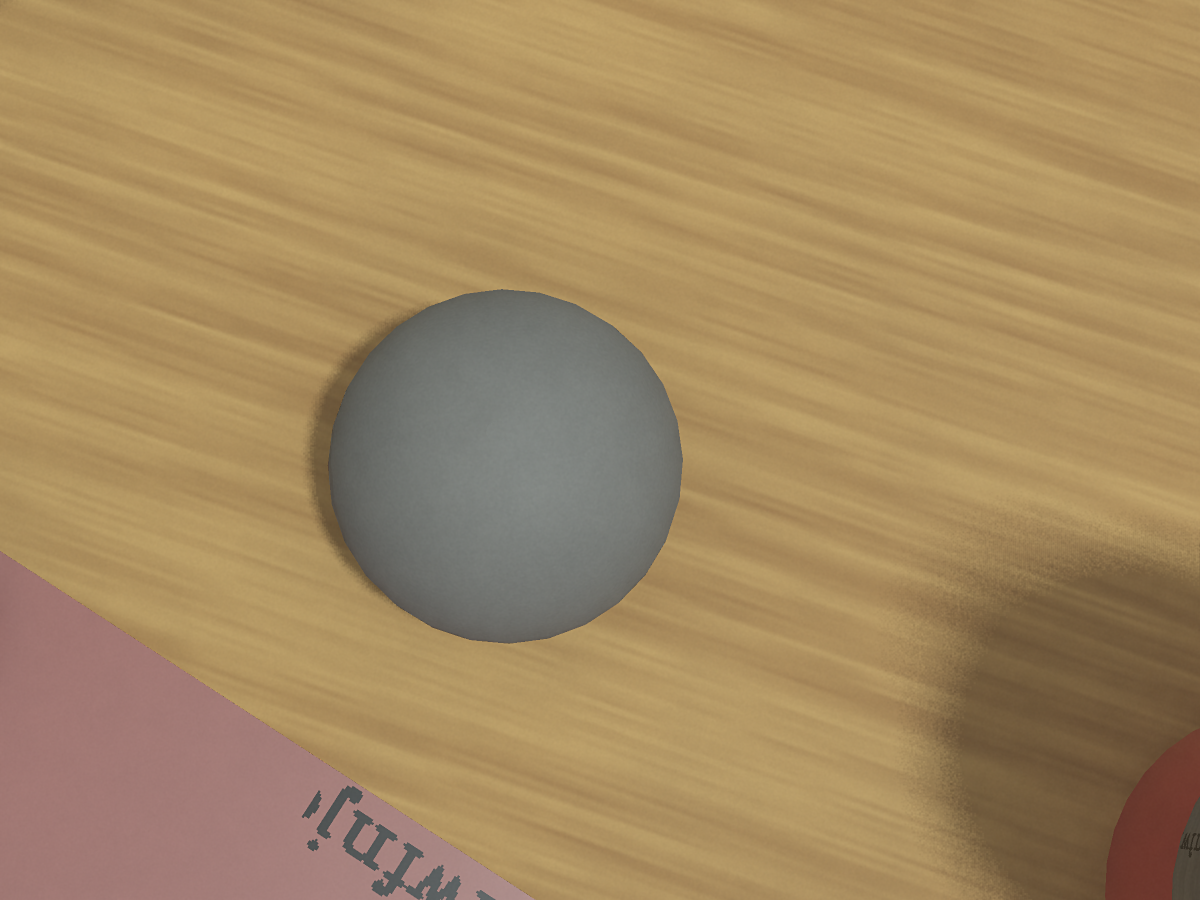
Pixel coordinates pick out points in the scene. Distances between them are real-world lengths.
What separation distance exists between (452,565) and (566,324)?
0.048 metres

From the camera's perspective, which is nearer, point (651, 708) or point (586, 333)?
point (586, 333)

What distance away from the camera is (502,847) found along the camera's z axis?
34.1 cm

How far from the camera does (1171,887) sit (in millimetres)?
301

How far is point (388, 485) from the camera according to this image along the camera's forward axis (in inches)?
11.57

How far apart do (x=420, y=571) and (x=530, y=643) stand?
0.187 feet

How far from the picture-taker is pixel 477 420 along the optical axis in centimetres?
28.9

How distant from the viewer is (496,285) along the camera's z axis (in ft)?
1.188

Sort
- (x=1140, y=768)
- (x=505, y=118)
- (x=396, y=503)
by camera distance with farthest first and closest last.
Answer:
(x=505, y=118) > (x=1140, y=768) > (x=396, y=503)

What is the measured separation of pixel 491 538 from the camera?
290mm

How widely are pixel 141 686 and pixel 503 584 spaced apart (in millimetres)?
96

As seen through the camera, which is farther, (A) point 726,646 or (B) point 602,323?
(A) point 726,646

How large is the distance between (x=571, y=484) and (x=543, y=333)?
0.028 m

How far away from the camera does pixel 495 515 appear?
0.289 metres

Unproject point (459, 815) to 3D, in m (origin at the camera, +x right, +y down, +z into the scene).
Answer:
(-0.028, 0.074, 0.342)

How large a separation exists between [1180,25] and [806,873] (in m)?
0.201

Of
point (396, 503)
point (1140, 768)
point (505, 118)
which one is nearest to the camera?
point (396, 503)

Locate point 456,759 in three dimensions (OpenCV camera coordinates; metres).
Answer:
(-0.029, 0.063, 0.344)

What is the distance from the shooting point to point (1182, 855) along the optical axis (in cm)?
29.9

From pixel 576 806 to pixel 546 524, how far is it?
0.079 meters

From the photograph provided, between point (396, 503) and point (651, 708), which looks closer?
point (396, 503)

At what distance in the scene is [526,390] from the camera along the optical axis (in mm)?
291

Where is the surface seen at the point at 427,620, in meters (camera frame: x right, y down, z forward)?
(-0.032, 0.031, 0.310)
